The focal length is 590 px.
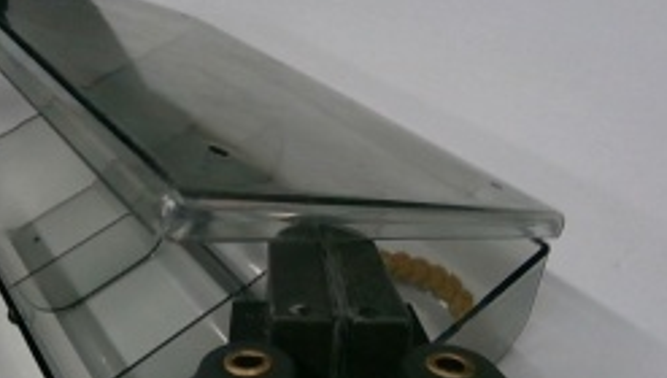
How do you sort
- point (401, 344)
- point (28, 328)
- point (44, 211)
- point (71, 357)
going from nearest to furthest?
1. point (401, 344)
2. point (28, 328)
3. point (71, 357)
4. point (44, 211)

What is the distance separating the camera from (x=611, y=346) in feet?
0.618

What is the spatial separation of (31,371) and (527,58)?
262 millimetres

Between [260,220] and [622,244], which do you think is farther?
[622,244]

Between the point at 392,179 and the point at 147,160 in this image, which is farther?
the point at 392,179

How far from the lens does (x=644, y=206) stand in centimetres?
22.8

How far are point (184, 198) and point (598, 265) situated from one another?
0.170 metres

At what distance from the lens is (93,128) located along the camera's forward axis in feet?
0.333

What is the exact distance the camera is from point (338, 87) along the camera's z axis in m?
0.300

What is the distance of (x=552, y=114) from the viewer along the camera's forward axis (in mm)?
270

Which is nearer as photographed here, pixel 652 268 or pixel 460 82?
pixel 652 268

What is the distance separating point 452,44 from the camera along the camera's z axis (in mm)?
317

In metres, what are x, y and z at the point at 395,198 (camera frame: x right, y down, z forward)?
(0.013, 0.002, 0.131)

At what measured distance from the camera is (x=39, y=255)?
23.4 cm

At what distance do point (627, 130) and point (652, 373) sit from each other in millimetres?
112

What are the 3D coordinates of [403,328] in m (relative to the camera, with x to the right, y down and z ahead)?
(0.009, 0.018, 0.078)

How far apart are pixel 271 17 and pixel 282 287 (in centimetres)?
30.0

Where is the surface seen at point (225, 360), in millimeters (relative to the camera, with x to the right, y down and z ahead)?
(-13, 21, 70)

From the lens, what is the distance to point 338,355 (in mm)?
78

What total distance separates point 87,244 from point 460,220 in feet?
0.533

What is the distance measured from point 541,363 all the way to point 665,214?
0.080 metres

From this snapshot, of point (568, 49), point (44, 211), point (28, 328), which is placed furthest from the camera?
point (568, 49)

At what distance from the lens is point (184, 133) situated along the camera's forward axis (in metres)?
0.119
